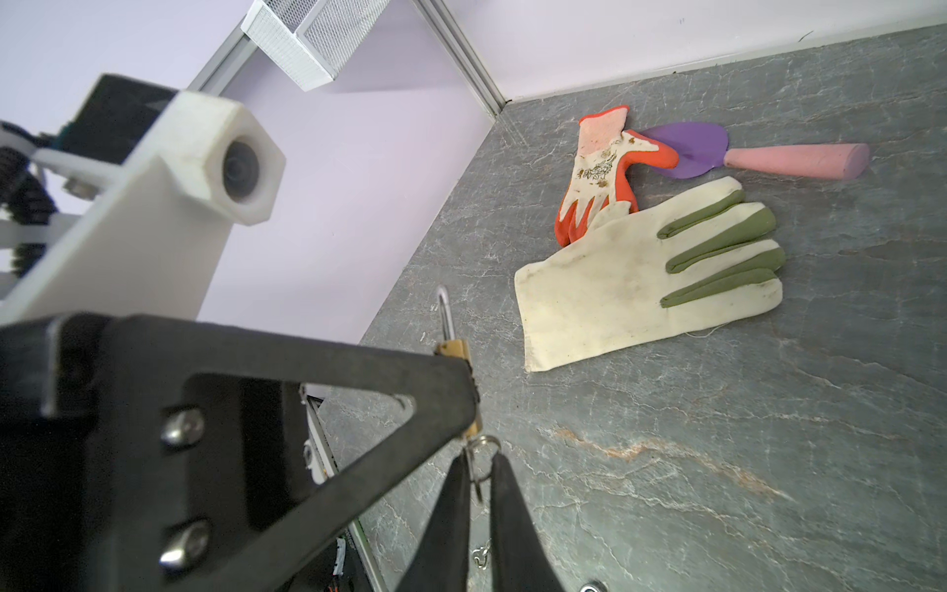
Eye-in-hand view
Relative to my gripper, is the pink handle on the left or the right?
Right.
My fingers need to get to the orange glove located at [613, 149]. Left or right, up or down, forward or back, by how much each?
17.7 cm to the right, then 4.1 cm up, then 39.2 cm forward.
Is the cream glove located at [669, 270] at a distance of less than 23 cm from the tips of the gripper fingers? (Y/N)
N.
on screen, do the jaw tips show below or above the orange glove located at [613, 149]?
Below.
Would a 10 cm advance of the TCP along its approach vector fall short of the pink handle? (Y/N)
Y.
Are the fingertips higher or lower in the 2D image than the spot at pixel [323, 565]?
Higher.
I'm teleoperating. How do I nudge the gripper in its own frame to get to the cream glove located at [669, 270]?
19.0 cm to the right, then 4.7 cm down, then 23.4 cm forward.
